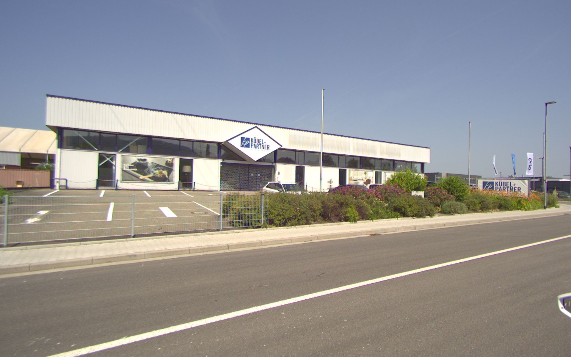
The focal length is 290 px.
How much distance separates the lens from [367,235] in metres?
9.79

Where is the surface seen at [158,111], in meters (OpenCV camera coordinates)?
(-10.81, -5.57, 24.57)

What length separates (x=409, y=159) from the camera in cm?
4140

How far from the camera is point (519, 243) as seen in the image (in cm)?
801

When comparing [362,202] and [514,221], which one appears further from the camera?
[514,221]

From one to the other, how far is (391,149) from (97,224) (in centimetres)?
3568

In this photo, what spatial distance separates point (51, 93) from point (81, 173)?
5784mm

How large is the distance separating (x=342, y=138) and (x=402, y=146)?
10492 millimetres

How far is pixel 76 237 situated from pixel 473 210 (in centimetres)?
1930

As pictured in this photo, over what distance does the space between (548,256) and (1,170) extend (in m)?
44.5

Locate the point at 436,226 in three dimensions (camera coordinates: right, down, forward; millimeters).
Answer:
(6098, 1812, 12007)

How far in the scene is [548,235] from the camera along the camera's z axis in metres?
9.37

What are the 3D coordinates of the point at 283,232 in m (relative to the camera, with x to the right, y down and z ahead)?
(-0.12, 1.61, 9.50)

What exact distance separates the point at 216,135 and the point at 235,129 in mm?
2025

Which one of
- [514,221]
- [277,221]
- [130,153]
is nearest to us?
[277,221]

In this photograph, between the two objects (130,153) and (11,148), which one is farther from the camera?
(11,148)

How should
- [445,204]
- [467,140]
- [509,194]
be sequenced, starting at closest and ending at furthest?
1. [445,204]
2. [509,194]
3. [467,140]

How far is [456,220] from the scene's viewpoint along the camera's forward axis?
13.7 m

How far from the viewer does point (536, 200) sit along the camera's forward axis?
75.6 ft

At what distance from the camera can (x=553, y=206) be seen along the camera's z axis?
2174 cm

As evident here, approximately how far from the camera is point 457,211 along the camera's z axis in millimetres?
16409

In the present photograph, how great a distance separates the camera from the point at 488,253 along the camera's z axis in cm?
679

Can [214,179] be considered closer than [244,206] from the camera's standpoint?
No
